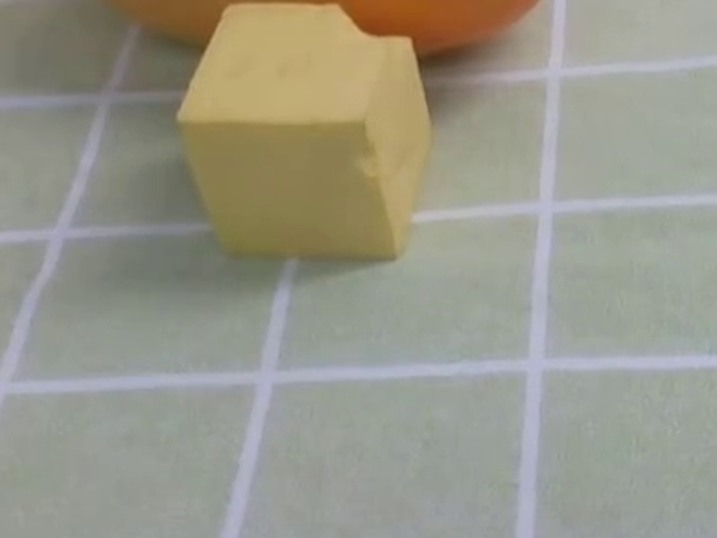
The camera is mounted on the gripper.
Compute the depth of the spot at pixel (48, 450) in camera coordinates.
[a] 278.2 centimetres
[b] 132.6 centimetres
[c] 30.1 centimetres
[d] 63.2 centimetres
[c] 30.1 centimetres
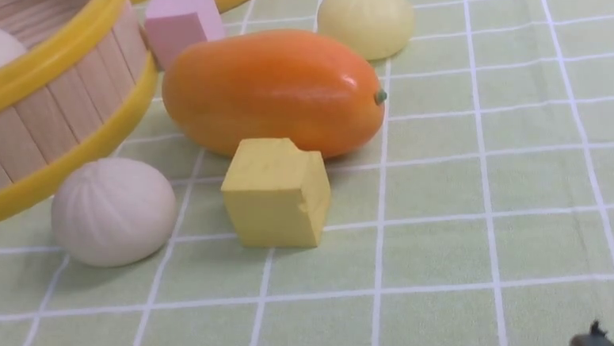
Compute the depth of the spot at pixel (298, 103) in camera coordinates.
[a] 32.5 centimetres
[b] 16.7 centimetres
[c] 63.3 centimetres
[a] 32.5 centimetres
